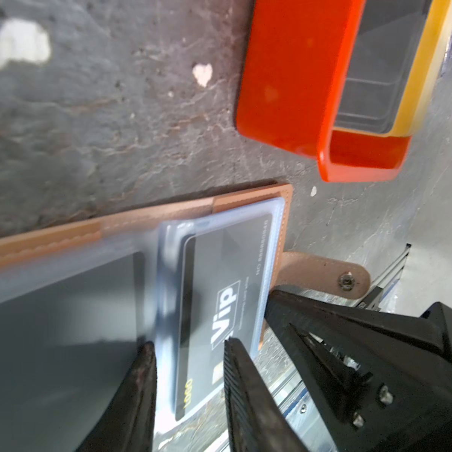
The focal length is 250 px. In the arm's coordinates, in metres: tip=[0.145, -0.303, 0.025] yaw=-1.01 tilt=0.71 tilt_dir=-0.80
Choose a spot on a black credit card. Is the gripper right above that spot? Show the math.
Black credit card: pixel (223, 255)
Going straight down, the gripper lands at: (176, 346)
Offset right in the image ~ 0.024 m
Offset up in the image ~ 0.030 m
Image right, in the arm's axes = (cos(yaw), sin(yaw)) = (cos(-1.01), sin(-1.01)) = (0.532, -0.847)
Image up, in the arm's axes = (-sin(yaw), cos(yaw)) = (0.847, 0.532)
Move = offset right * image right + offset up * image up = 0.024 * (0.532, -0.847) + 0.030 * (0.847, 0.532) = (0.038, -0.004) m
Target = tip + move = (0.145, -0.303) + (0.038, -0.004) = (0.183, -0.307) m
Distance to move = sqrt(0.038**2 + (-0.004)**2) = 0.038 m
Lined up (within 0.02 m)? 0.038 >= 0.02, so no
